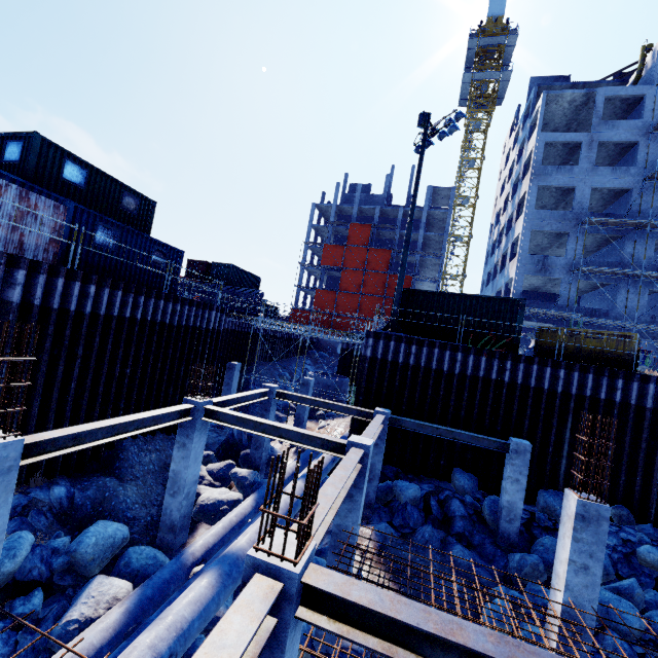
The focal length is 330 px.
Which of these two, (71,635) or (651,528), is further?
(651,528)

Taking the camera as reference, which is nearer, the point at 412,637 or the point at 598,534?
the point at 412,637

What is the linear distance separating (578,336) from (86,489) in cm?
2033

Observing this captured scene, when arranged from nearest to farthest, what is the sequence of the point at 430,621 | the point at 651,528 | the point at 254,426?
1. the point at 430,621
2. the point at 254,426
3. the point at 651,528

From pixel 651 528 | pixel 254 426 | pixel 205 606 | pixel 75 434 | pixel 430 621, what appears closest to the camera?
pixel 430 621

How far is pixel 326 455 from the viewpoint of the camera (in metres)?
13.9

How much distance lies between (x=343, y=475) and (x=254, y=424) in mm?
3783

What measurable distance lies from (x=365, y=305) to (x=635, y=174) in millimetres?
34666

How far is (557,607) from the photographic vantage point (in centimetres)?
698

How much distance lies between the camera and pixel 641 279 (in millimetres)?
24844

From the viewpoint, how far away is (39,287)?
9281 mm

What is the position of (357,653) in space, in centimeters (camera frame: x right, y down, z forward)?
(70, 799, 810)

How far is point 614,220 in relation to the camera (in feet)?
84.0

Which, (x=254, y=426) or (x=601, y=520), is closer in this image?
(x=601, y=520)

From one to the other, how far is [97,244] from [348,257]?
149 feet

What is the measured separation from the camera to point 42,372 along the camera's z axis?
382 inches

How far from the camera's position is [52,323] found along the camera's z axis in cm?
976

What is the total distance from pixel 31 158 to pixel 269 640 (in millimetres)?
17390

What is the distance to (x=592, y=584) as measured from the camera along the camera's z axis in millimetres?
6715

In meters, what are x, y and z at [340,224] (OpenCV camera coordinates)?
(2.10, -18.52, 58.38)

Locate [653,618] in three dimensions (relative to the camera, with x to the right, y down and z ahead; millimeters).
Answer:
(8766, 7821, 8891)

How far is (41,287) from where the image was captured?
9.33 meters

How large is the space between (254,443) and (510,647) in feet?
41.0
